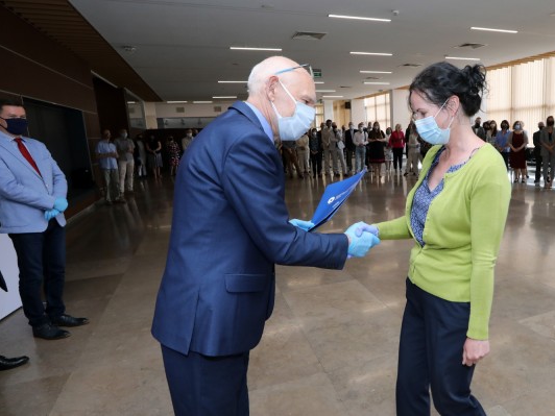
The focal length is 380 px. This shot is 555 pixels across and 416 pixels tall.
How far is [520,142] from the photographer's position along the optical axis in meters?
8.52

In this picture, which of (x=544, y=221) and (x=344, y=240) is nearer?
(x=344, y=240)

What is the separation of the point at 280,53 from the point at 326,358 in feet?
29.6

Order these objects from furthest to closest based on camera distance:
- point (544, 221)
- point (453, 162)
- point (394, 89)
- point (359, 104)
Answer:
point (359, 104) → point (394, 89) → point (544, 221) → point (453, 162)

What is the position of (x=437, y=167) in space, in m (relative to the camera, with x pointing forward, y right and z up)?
(1.39, 0.58, 0.15)

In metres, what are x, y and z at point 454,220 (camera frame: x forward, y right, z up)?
(1.19, 0.56, -0.04)

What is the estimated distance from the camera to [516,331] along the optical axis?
248cm

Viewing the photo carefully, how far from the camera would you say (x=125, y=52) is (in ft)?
28.7

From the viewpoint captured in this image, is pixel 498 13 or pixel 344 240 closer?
pixel 344 240

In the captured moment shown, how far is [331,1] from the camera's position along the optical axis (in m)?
6.17

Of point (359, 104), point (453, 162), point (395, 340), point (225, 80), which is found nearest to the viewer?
point (453, 162)

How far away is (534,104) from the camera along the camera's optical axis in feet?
43.8

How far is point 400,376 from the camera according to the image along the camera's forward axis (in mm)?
1464

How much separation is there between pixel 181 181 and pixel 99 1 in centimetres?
599

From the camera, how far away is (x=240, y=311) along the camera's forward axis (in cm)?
101

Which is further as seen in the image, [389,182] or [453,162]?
[389,182]

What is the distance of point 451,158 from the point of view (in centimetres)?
131

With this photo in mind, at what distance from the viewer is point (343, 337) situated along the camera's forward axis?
8.36ft

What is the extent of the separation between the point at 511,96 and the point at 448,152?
624 inches

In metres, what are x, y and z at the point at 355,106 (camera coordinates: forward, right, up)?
(22.94, 4.68, 6.10)

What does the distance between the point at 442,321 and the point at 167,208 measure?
279 inches

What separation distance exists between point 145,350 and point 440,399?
192cm

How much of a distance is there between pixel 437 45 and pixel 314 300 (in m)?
8.83
